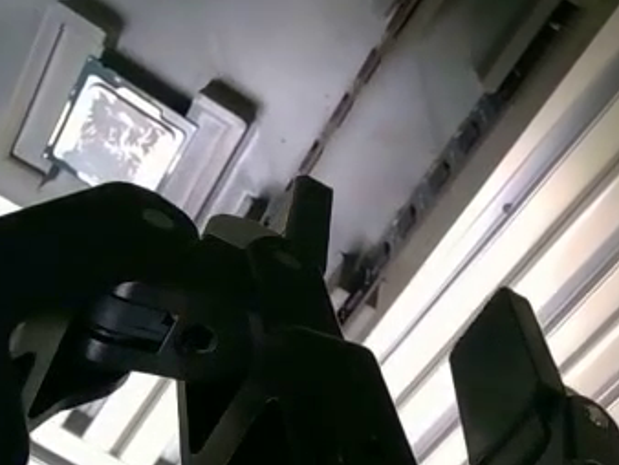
estimated depth of the spot at x=308, y=389: 86 millimetres.
estimated depth of the spot at x=237, y=202: 244 millimetres.
estimated depth of the spot at x=475, y=460: 126 millimetres.
